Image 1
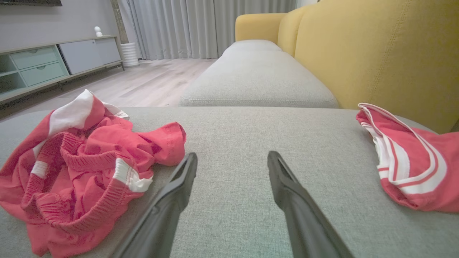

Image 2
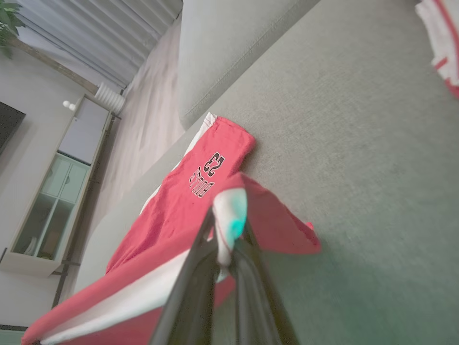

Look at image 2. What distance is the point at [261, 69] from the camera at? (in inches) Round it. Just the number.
14
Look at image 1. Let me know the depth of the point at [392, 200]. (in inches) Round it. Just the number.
7
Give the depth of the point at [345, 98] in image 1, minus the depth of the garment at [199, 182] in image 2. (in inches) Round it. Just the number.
11
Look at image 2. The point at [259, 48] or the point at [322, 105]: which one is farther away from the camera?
point at [259, 48]
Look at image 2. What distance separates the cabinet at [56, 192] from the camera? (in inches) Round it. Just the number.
79
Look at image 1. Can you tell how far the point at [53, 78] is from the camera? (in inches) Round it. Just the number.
69
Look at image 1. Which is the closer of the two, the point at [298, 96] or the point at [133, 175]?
point at [133, 175]
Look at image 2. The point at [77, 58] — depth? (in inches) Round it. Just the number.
137
